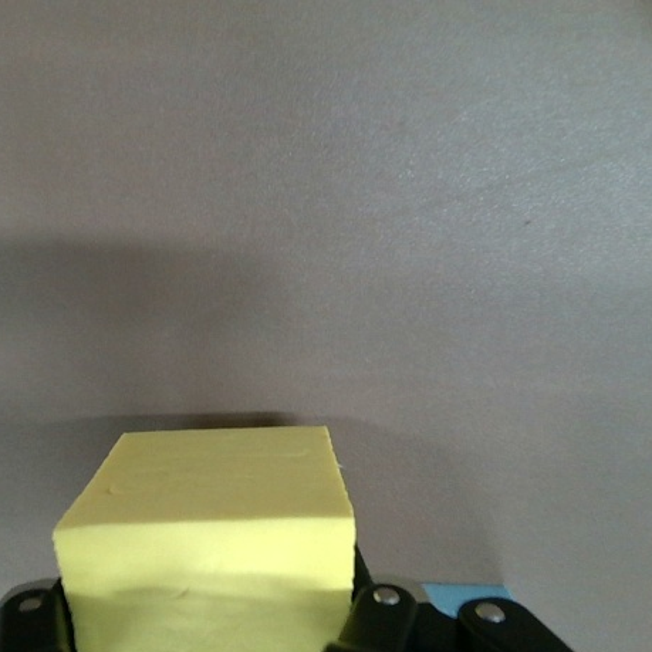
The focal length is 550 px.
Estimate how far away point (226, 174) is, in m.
0.173
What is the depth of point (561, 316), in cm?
17.9
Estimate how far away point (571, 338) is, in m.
0.180
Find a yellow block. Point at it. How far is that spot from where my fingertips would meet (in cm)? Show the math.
Where the fingertips would meet: at (222, 543), depth ≈ 16.4 cm
Yellow block: at (203, 547), depth ≈ 10.7 cm
Ahead = object depth - fingertip depth = 10.7 - 16.4 = -5.7 cm
Right of the fingertips ≈ 0.0 cm
Down from the fingertips ≈ -2.0 cm
Distance = √(ahead² + right² + down²) = √((-5.7)² + 0.0² + (-2.0)²) = 6.0 cm
